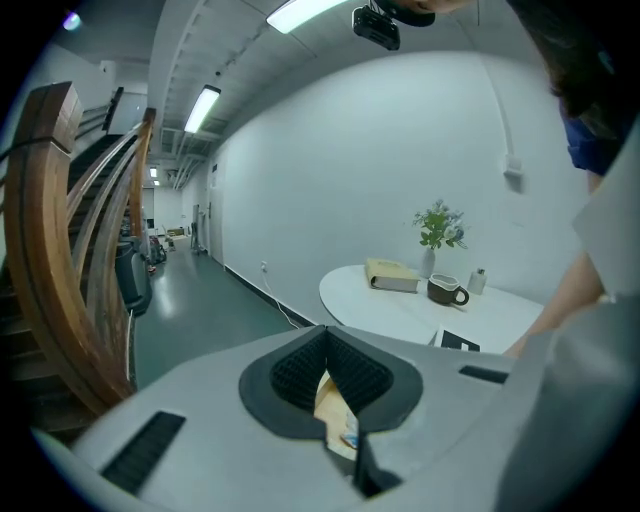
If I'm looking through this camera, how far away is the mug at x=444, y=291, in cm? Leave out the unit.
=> 35.1
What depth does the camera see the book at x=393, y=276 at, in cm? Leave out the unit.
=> 44.2
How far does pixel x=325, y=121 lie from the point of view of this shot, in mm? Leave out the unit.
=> 864
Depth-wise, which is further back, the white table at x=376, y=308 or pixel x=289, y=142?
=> pixel x=289, y=142
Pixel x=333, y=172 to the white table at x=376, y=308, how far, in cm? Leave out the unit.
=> 85.3
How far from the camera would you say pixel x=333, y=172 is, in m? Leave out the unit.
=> 0.892
